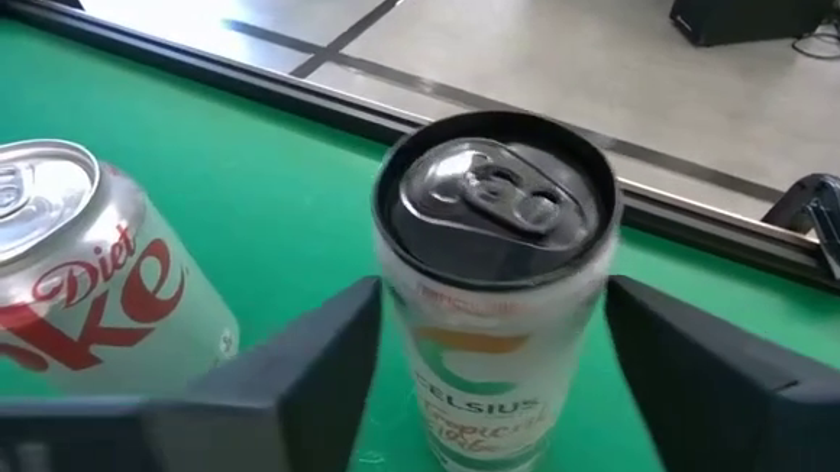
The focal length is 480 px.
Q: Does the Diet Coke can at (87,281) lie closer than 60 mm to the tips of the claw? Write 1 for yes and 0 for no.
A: 0
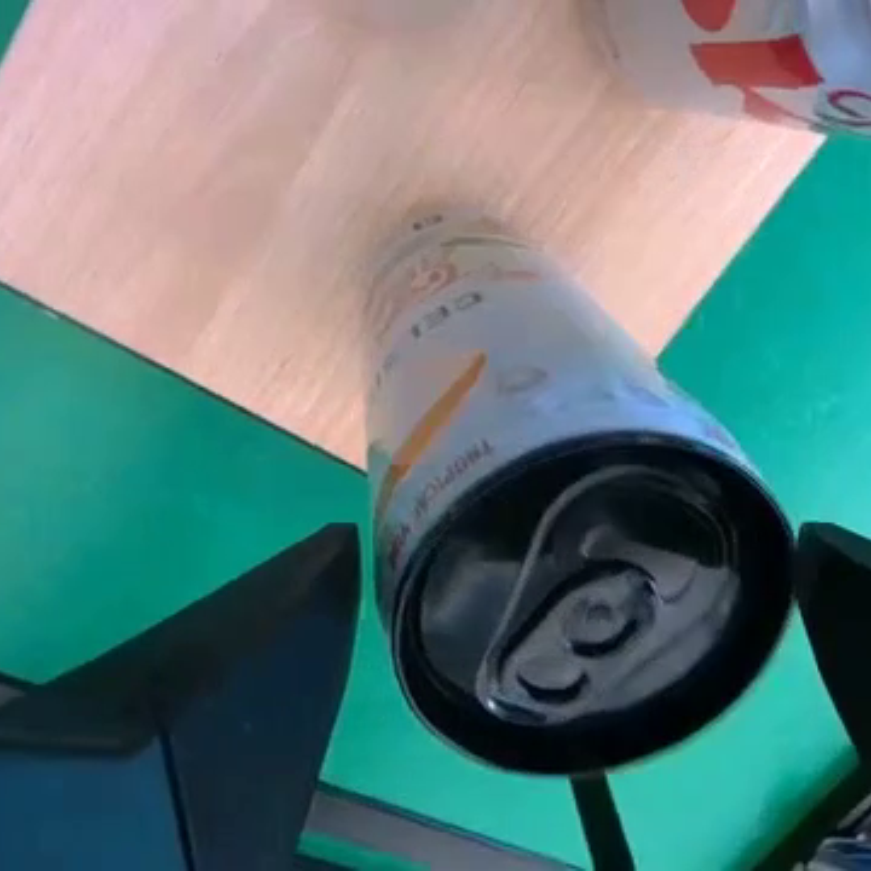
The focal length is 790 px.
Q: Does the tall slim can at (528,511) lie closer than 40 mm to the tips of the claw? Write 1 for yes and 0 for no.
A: 1
